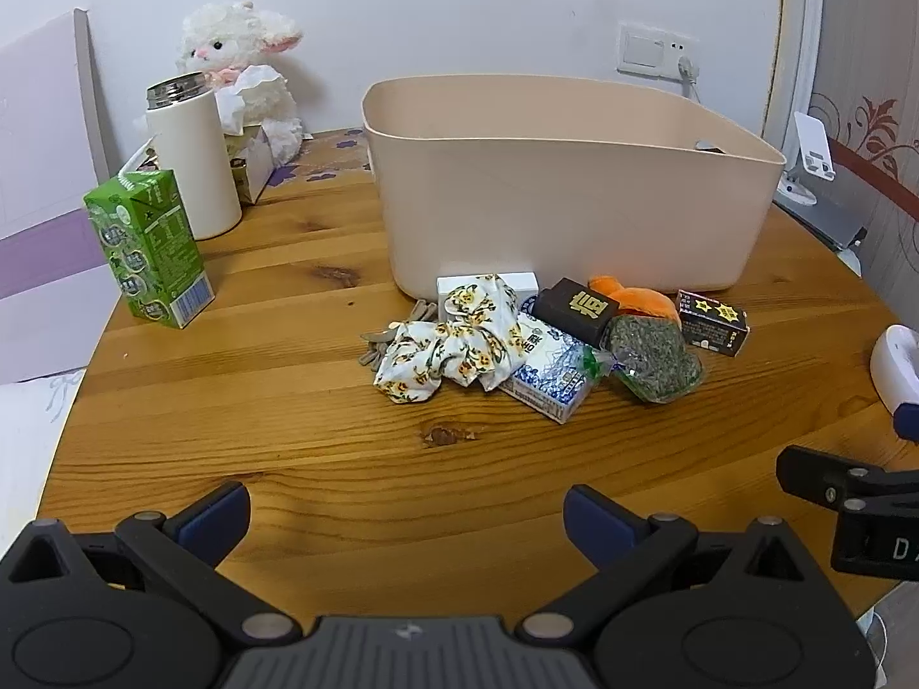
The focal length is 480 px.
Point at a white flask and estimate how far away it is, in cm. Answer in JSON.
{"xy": [185, 129], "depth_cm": 33.9}
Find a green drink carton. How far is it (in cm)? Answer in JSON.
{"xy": [136, 212], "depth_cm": 25.2}
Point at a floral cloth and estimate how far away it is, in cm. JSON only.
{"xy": [466, 348], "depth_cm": 23.5}
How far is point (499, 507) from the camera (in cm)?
21.2
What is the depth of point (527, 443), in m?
0.236
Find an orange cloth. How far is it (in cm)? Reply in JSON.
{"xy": [645, 302], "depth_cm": 27.1}
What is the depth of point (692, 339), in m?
0.279
